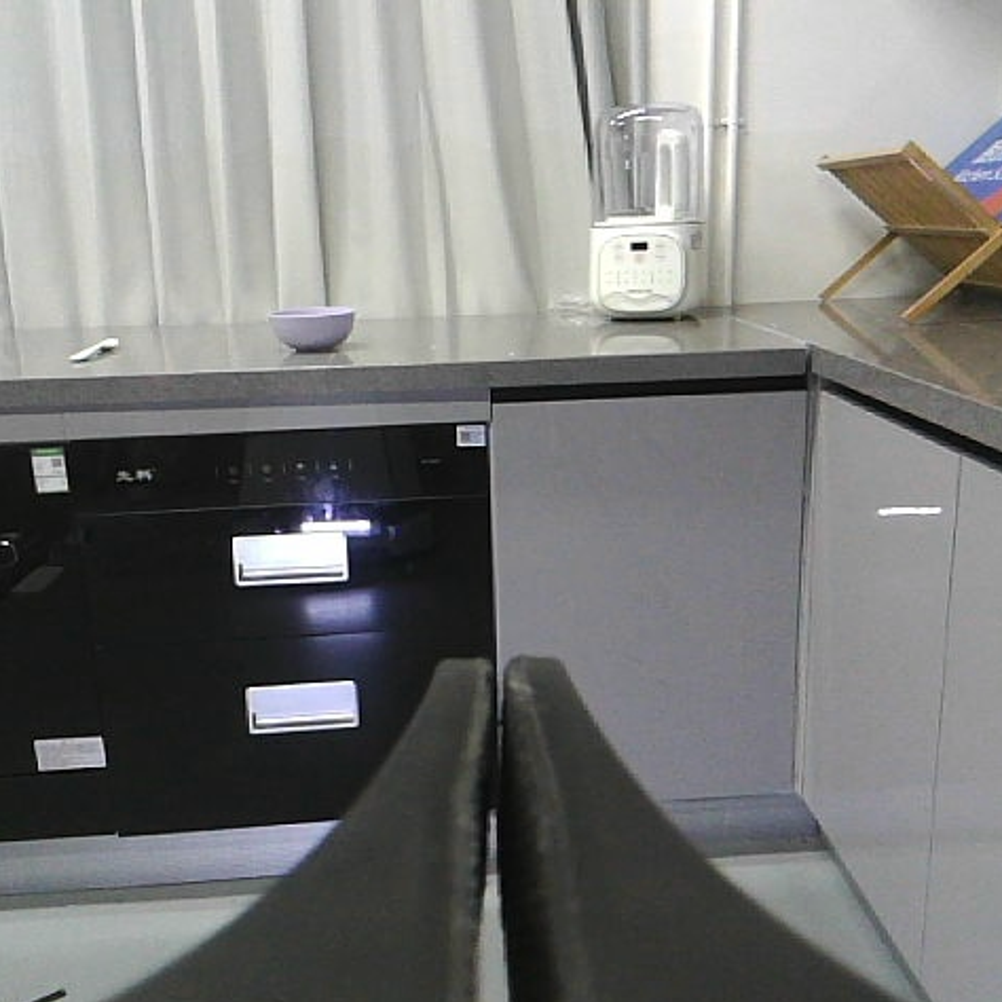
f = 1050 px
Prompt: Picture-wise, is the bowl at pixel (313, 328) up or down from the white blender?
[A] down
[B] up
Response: [A]

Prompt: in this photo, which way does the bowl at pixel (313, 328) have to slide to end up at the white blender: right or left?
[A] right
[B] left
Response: [A]

